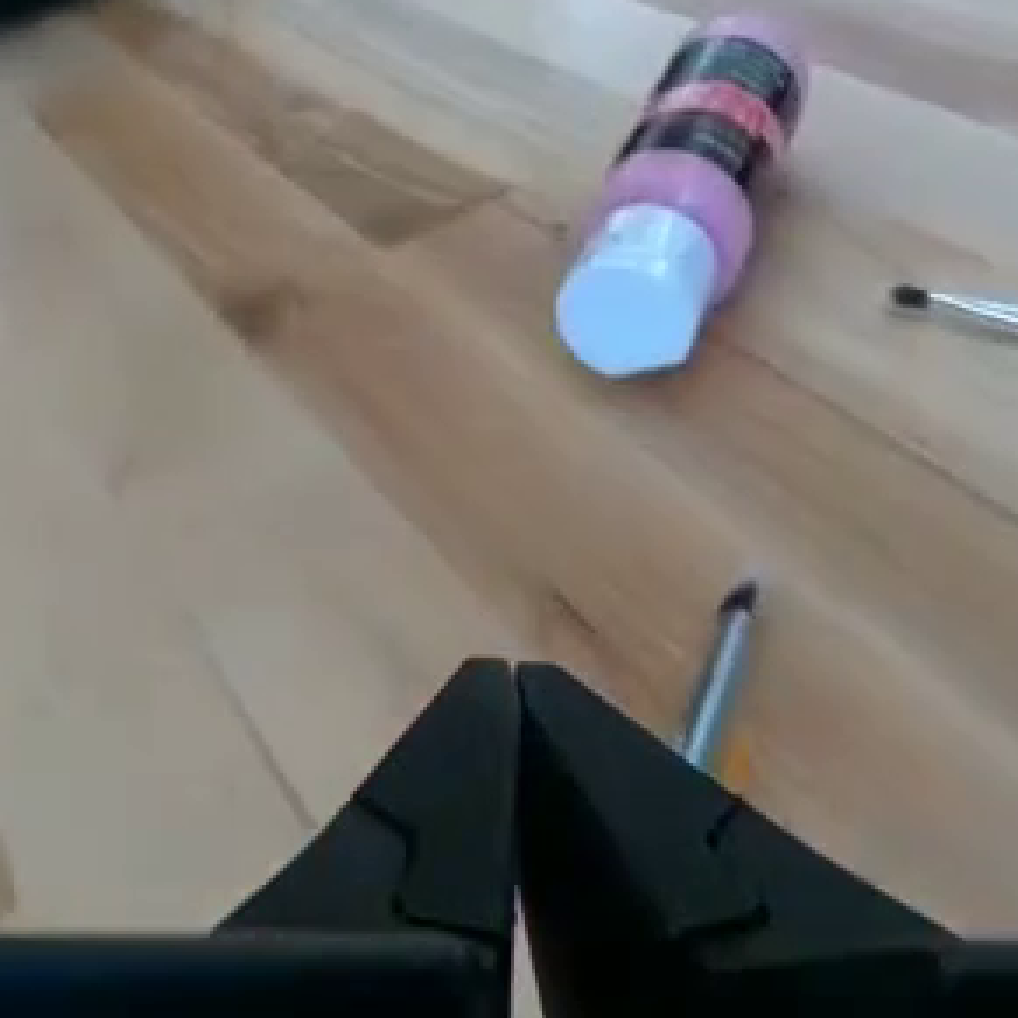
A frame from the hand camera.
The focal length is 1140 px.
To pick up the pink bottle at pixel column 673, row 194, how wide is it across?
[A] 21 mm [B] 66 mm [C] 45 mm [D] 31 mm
D

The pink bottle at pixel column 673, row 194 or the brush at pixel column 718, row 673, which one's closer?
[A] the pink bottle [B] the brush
B

